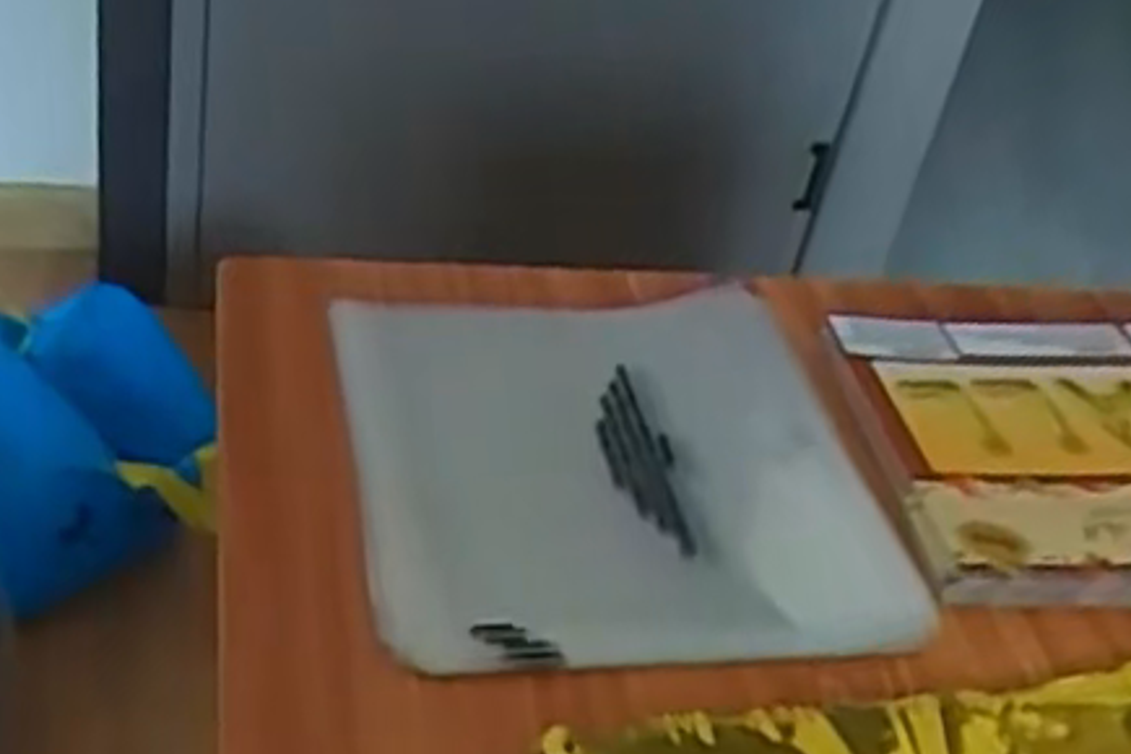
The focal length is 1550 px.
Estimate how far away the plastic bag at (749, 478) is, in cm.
64.1
